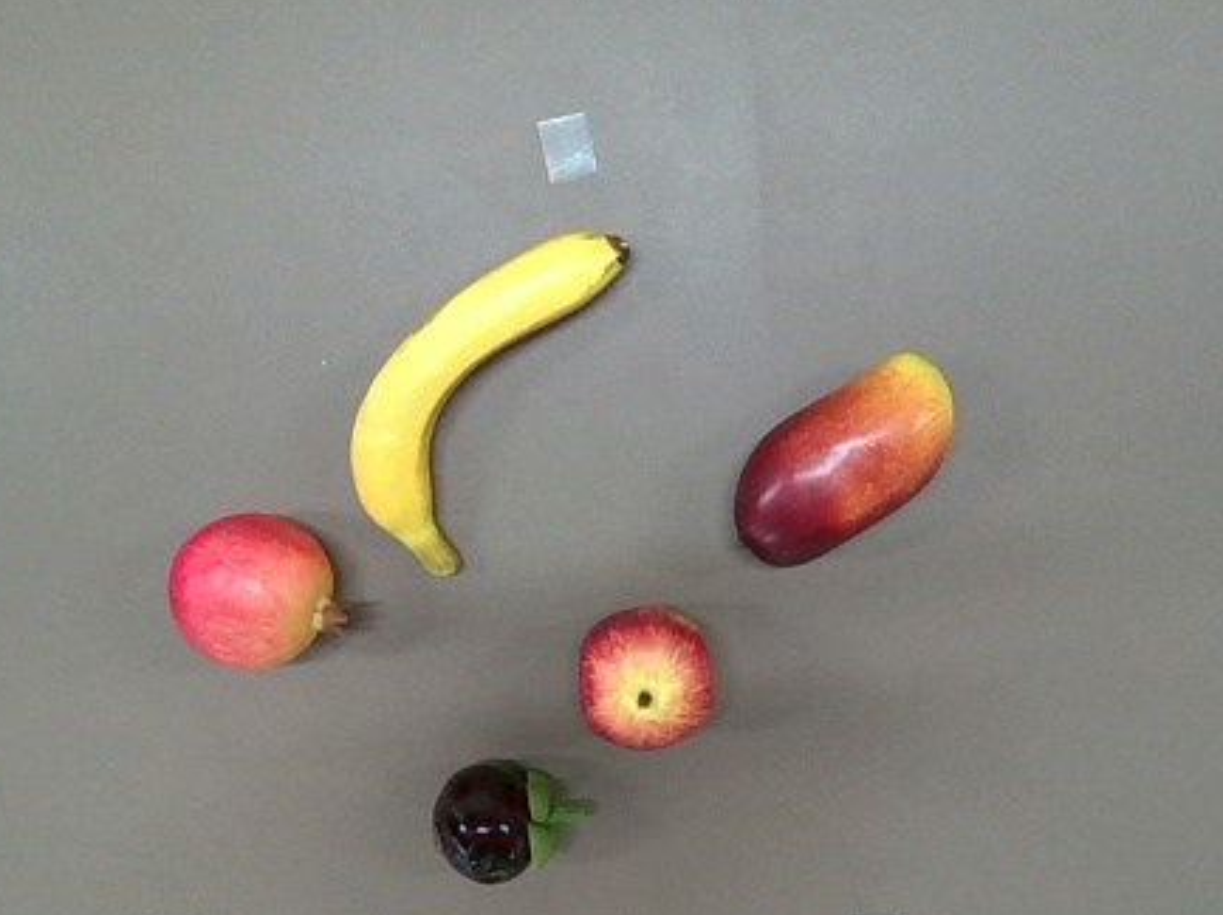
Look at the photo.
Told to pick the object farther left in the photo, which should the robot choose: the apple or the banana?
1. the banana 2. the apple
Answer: 1
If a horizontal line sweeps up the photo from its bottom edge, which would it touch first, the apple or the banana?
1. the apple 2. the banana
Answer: 1
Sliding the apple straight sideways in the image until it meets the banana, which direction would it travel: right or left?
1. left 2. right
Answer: 1
